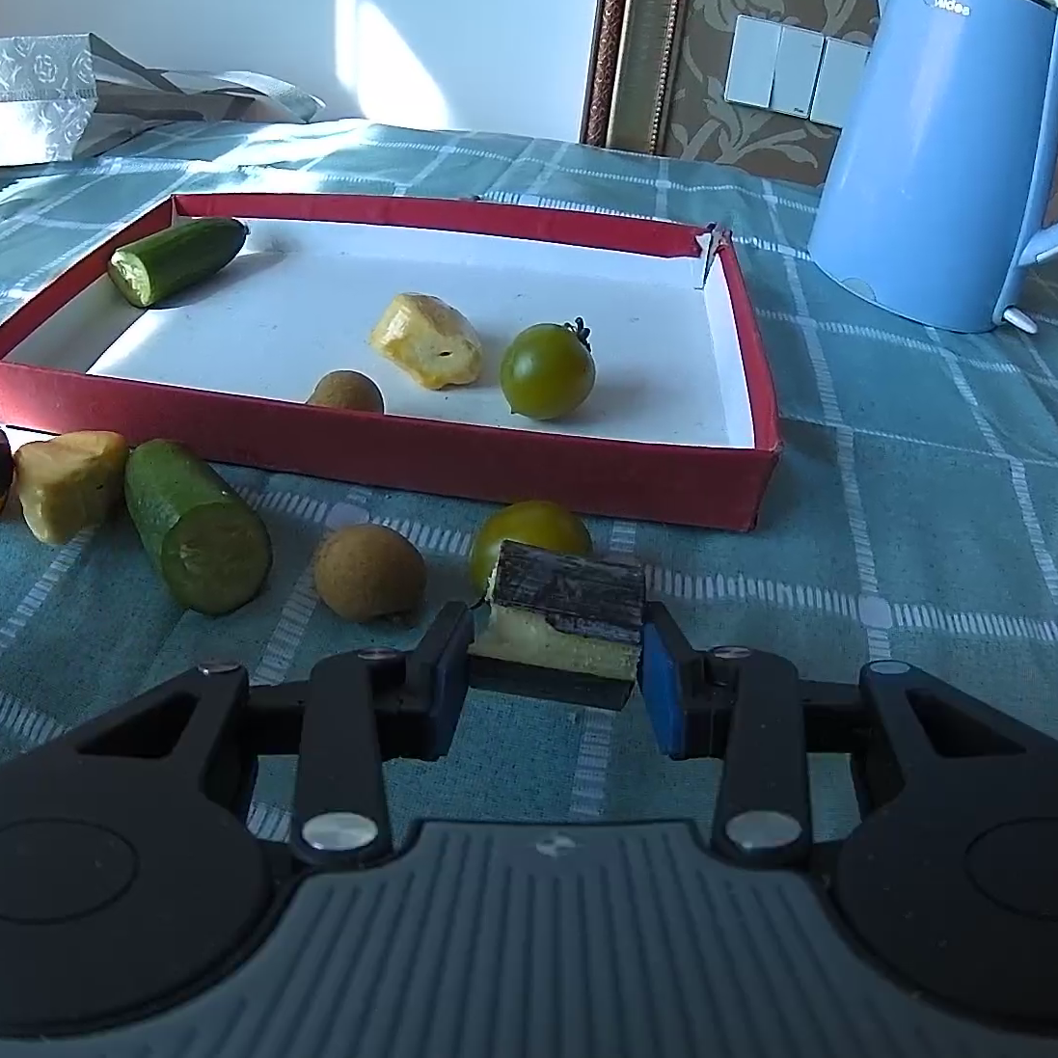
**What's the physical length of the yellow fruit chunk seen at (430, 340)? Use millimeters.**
48 millimeters

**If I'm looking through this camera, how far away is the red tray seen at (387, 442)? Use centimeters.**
22.4 centimeters

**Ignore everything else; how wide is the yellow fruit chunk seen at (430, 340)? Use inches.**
1.3 inches

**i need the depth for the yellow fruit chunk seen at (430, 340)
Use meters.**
0.276 meters

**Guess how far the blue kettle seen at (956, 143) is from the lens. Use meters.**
0.357 meters

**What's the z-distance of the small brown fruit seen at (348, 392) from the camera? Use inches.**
9.5 inches

